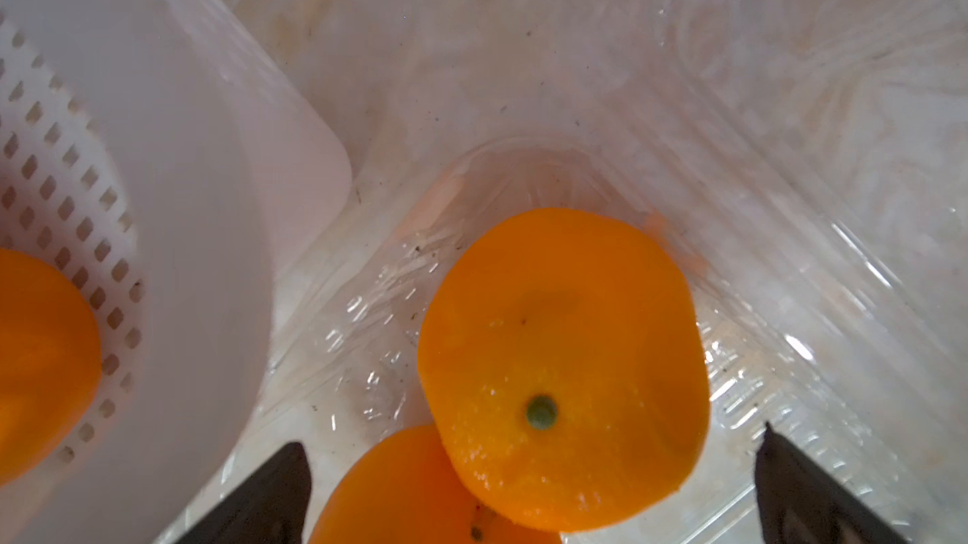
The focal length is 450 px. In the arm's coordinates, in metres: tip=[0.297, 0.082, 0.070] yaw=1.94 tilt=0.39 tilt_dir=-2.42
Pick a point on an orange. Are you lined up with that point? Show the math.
Orange: pixel (561, 346)
Spot straight below the gripper: (527, 460)
Gap right in the image ≈ 0.007 m
Gap up in the image ≈ 0.023 m
Image right, in the arm's axes = (cos(yaw), sin(yaw)) = (cos(1.94), sin(1.94)) = (-0.361, 0.933)
Image up, in the arm's axes = (-sin(yaw), cos(yaw)) = (-0.933, -0.361)
Move = gap right × image right + gap up × image up = 0.007 × (-0.361, 0.933) + 0.023 × (-0.933, -0.361) = (-0.024, -0.002) m
New position = tip + move = (0.297, 0.082) + (-0.024, -0.002) = (0.273, 0.080) m
Length of the move = √((-0.024)² + (-0.002)²) = 0.024 m
Lined up (within 0.02 m)? 0.024 ≥ 0.02, so no
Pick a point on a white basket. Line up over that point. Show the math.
White basket: pixel (68, 147)
Spot straight below the gripper: (527, 460)
Gap right in the image ≈ -0.188 m
Gap up in the image ≈ 0.066 m
Image right, in the arm's axes = (cos(yaw), sin(yaw)) = (cos(1.94), sin(1.94)) = (-0.361, 0.933)
Image up, in the arm's axes = (-sin(yaw), cos(yaw)) = (-0.933, -0.361)
Move = gap right × image right + gap up × image up = -0.188 × (-0.361, 0.933) + 0.066 × (-0.933, -0.361) = (0.006, -0.199) m
New position = tip + move = (0.297, 0.082) + (0.006, -0.199) = (0.303, -0.117) m
Length of the move = √(0.006² + (-0.199)²) = 0.199 m
Lined up to begin with (within 0.02 m)? 0.199 ≥ 0.02, so no
